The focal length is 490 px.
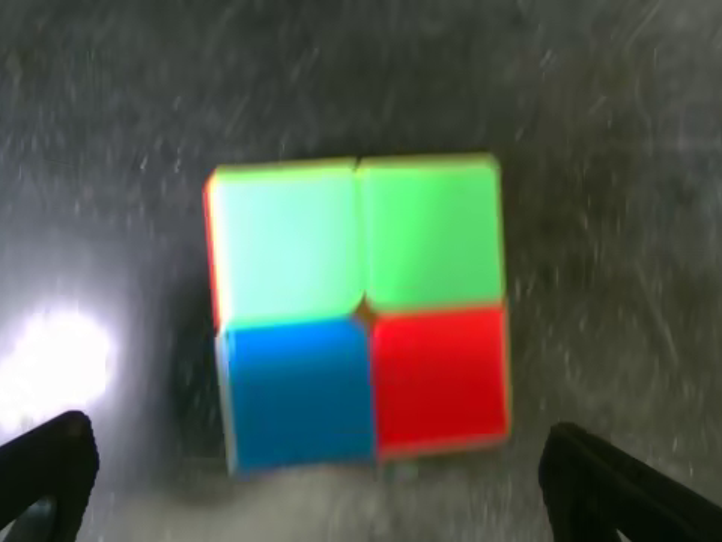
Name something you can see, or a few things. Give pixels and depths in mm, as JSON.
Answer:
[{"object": "puzzle cube", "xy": [358, 307], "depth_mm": 83}]

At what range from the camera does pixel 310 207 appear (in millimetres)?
81

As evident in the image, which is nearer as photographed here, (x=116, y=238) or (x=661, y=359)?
(x=116, y=238)

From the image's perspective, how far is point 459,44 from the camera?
137 mm

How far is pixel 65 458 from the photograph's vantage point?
0.081 meters

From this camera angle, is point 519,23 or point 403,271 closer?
point 403,271

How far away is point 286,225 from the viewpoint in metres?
0.080

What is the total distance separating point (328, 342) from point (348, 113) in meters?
0.072

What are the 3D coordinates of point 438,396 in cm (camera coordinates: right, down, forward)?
(1.3, 2.2, 8.7)

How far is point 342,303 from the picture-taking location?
0.271 feet

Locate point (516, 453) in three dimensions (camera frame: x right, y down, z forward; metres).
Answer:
(0.044, 0.052, 0.144)

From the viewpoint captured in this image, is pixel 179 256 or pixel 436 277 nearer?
pixel 436 277

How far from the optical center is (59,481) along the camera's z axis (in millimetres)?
79

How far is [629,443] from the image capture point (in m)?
0.151

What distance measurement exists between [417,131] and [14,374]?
121 mm

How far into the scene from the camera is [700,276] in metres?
0.154

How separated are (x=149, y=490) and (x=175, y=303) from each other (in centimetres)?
4.9

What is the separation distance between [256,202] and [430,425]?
0.048 meters
